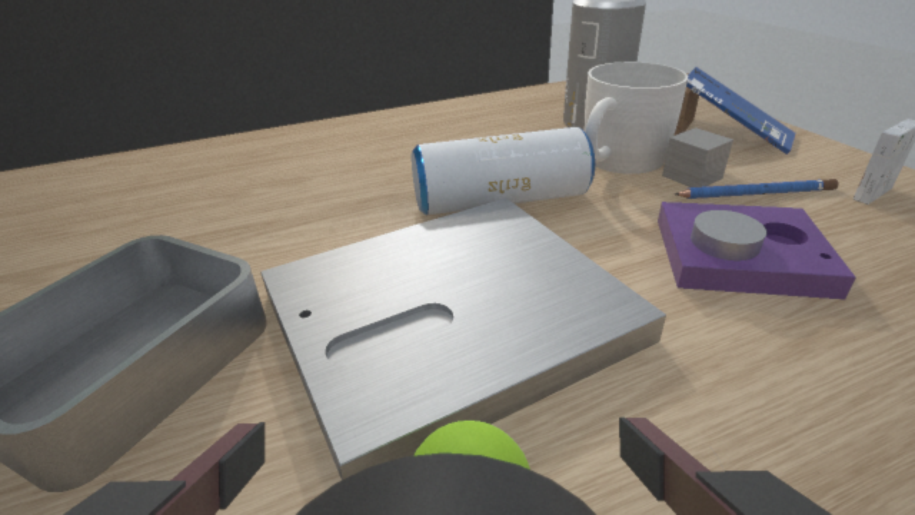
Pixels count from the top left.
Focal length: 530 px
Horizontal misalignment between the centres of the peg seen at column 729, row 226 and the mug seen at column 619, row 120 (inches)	6.8
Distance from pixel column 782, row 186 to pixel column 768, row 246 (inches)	4.6
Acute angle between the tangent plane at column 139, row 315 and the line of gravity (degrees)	90
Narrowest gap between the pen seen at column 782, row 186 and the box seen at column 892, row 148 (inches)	0.5
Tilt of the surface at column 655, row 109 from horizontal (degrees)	89
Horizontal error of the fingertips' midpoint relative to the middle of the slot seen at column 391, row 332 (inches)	4.2
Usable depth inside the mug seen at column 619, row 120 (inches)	2.8
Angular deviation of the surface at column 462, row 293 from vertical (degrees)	90
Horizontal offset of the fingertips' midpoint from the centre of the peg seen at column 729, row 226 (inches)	9.8
